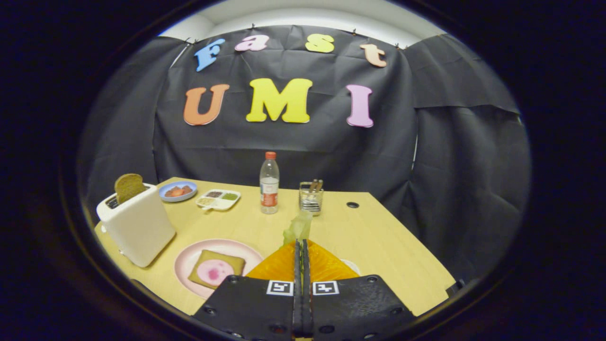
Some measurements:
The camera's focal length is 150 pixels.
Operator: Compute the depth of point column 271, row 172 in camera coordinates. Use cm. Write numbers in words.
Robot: Forty-seven centimetres
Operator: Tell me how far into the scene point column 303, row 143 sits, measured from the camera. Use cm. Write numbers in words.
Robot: Eighty-two centimetres
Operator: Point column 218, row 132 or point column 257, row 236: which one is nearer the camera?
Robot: Point column 257, row 236
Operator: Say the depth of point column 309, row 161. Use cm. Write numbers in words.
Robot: Eighty-five centimetres
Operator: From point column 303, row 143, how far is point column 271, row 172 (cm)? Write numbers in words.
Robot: Forty-one centimetres
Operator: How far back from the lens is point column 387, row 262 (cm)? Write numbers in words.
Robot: Twenty-eight centimetres
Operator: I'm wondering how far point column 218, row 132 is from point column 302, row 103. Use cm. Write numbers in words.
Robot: Fifty-one centimetres
